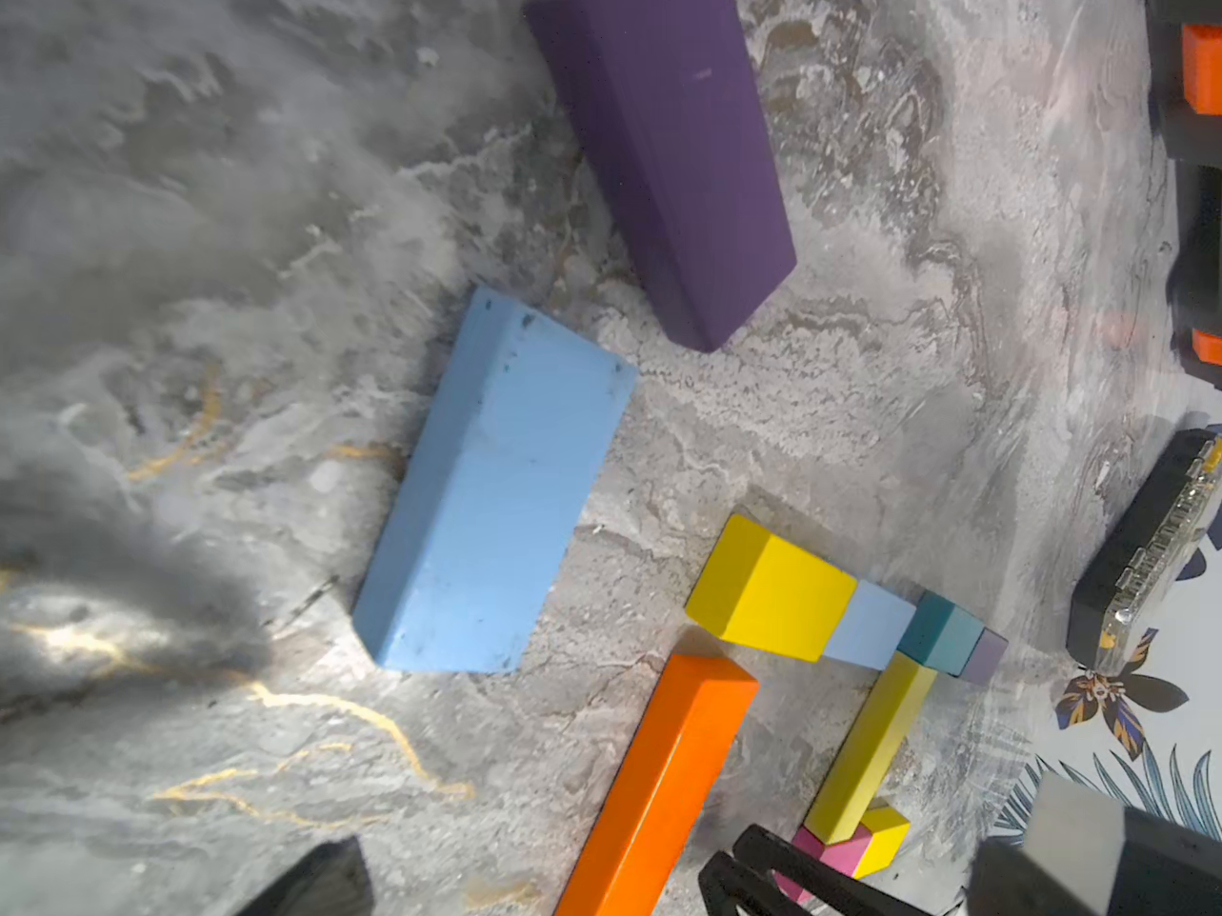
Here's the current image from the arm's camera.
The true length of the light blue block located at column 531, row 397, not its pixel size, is 6.0cm.
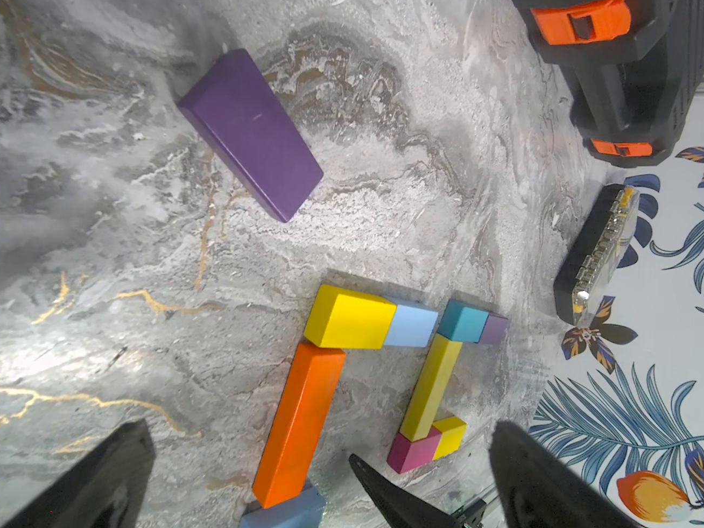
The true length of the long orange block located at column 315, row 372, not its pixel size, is 9.5cm.
